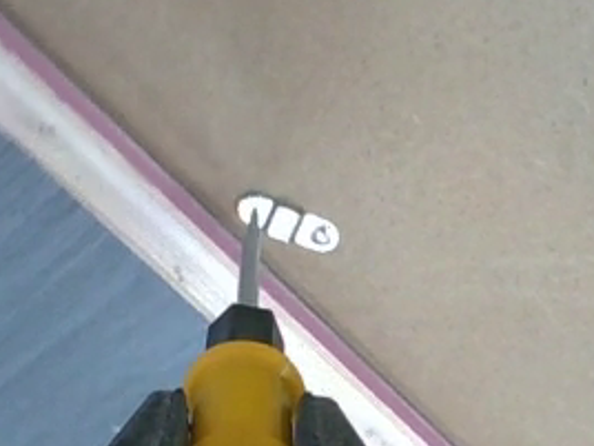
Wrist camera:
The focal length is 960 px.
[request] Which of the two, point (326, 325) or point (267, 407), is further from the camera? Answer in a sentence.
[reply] I'd go with point (326, 325).
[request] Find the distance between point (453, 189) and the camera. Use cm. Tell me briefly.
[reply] Around 21.9 cm.
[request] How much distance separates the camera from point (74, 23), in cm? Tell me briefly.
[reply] 20.8 cm from the camera.
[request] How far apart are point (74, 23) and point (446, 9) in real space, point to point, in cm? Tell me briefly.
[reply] roughly 7.9 cm
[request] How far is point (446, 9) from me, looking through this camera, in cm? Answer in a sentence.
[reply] The camera is 20.3 cm from point (446, 9).
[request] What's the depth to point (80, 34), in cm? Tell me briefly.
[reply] Somewhere near 20.9 cm.
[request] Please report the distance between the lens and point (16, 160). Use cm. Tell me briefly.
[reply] 23.1 cm or so.
